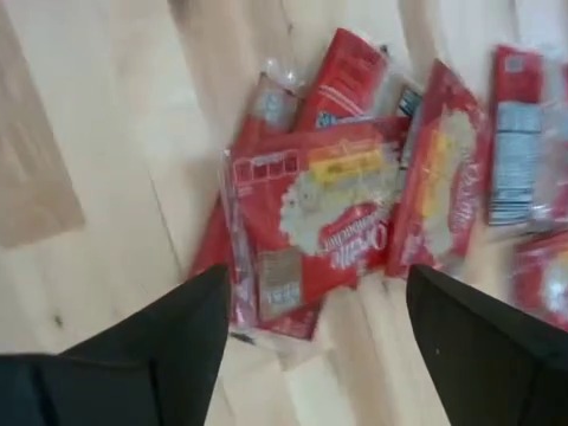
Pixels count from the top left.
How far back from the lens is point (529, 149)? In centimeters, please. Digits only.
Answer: 33.0
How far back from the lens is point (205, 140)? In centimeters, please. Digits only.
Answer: 24.3
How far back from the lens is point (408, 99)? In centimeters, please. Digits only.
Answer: 27.8
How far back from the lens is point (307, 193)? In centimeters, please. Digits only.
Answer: 22.0
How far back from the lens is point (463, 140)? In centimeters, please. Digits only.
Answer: 29.4
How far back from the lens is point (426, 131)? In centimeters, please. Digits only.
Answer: 26.6
